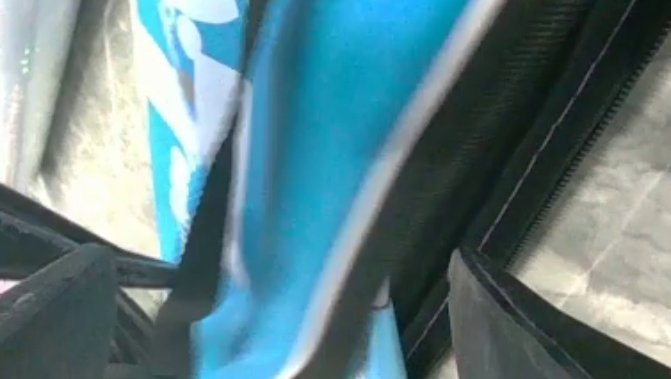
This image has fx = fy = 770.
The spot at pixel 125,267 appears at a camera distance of 214 mm.
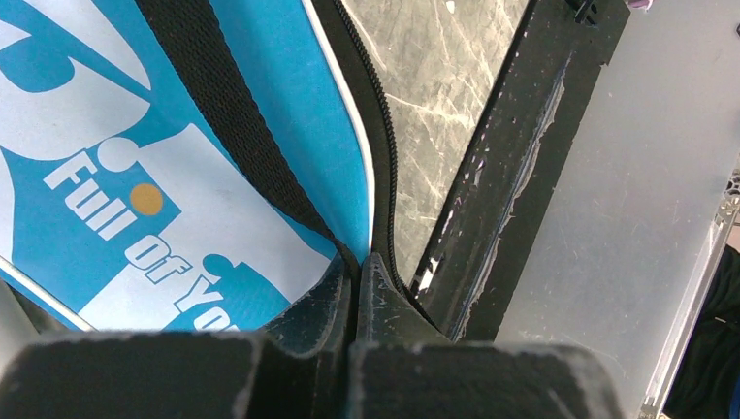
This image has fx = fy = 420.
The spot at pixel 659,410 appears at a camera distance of 662 mm.
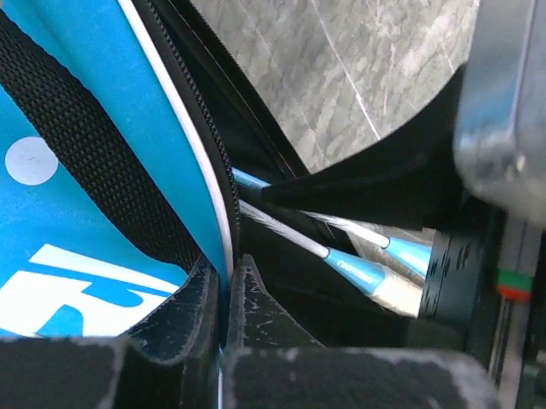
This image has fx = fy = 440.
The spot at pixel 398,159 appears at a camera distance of 137 mm.
